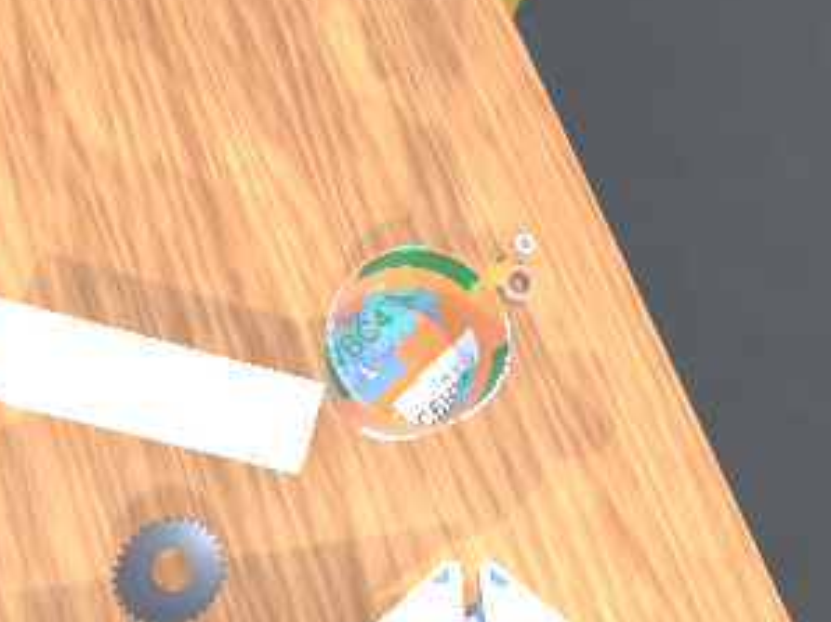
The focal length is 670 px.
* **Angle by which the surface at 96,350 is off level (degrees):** 0 deg
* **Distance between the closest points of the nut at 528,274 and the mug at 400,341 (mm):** 16 millimetres
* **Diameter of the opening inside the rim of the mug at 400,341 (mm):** 70 millimetres
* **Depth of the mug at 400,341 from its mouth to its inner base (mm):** 66 millimetres
